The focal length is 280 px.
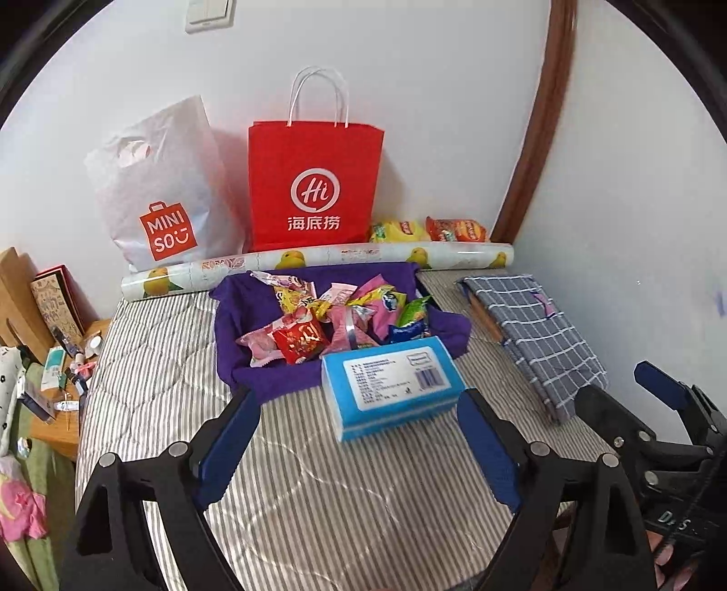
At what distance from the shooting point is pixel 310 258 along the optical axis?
47.4 centimetres

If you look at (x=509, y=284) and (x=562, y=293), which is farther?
(x=562, y=293)

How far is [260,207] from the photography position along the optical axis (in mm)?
439

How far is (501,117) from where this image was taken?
1.661 ft

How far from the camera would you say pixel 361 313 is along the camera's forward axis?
14.96 inches

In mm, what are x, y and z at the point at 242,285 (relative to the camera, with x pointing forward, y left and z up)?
(433, 193, 50)

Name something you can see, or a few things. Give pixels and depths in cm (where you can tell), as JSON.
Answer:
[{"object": "cluttered wooden nightstand", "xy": [68, 377]}, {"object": "purple cloth", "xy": [272, 377], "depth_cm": 31.6}, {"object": "white plastic bag", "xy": [163, 196], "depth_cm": 32.7}, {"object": "red chip bag", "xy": [455, 230], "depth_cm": 65.6}, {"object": "red paper bag", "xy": [313, 191], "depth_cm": 44.4}, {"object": "patterned paper roll", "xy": [318, 259], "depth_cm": 47.9}]

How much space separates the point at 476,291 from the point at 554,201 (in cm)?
41.0

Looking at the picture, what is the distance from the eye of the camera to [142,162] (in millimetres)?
265

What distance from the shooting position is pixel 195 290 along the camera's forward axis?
435 mm

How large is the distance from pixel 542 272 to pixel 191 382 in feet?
2.79

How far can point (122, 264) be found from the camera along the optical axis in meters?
0.49

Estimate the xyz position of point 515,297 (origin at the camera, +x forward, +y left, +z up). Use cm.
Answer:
(52.1, -32.8, 4.0)

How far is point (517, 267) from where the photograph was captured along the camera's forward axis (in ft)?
2.48

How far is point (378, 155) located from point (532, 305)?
0.43 meters

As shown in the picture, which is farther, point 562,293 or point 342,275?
point 562,293

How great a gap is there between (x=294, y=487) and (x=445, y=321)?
1.041 feet

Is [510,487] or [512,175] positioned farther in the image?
[512,175]
